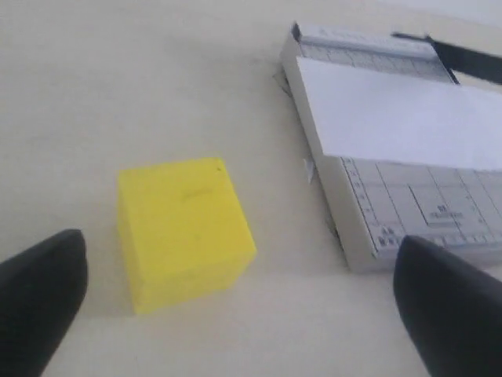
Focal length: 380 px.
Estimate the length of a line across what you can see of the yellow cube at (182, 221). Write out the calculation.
Physical size ≈ 8.4 cm
Edge pixels: (170, 162), (198, 296)
Size in pixels = √((198 - 170)² + (296 - 162)²) = 137 px
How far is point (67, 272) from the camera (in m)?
0.107
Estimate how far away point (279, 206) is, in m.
0.302
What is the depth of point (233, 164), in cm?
31.4
